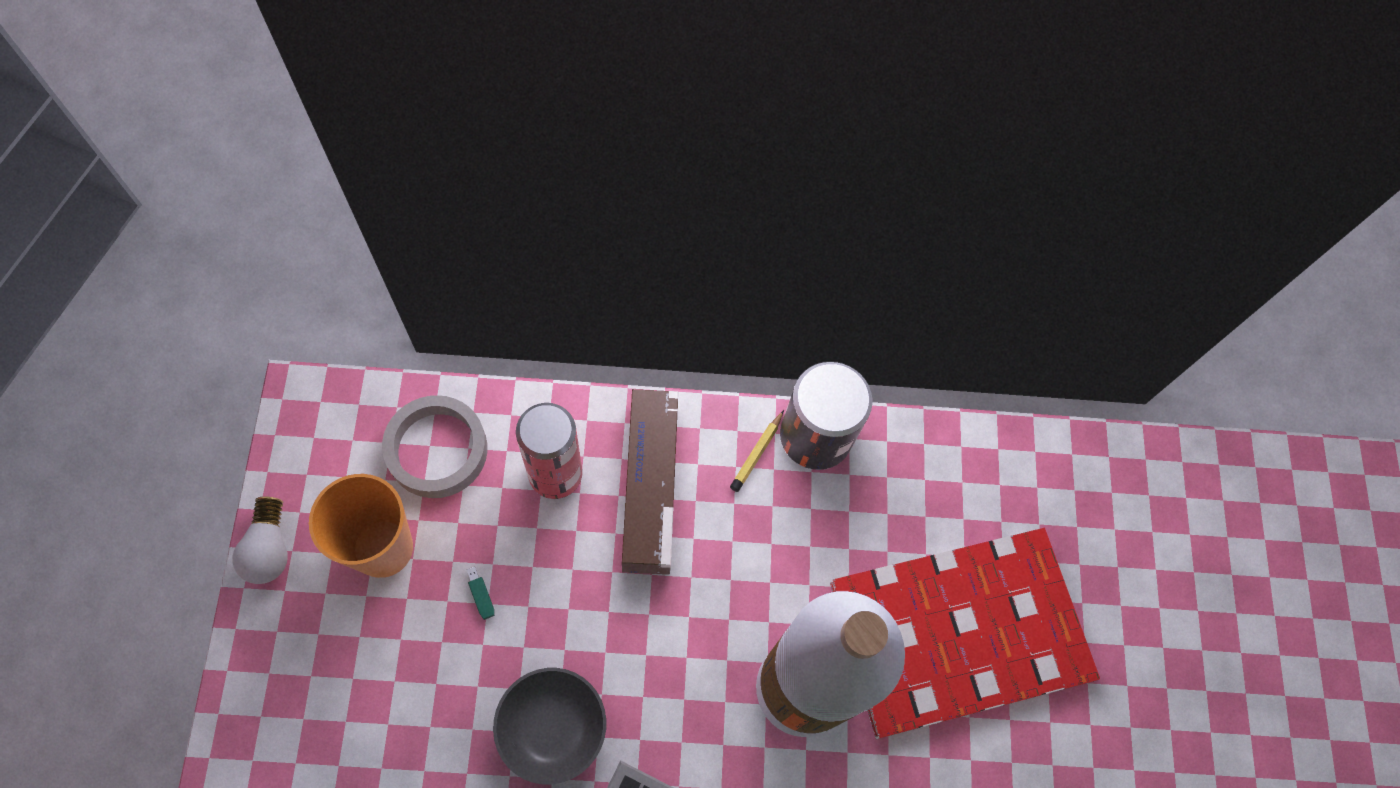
* **depth of the bowl at [549, 726]:** 102.8 cm
* **viewer distance to the box at [650, 482]:** 107.7 cm
* **the book at [976, 630] depth estimate:** 106.8 cm
* **distance camera to pixel [642, 762]:** 102.5 cm
* **range offset pixel [881, 387] behind pixel [1257, 37]:** 83.6 cm
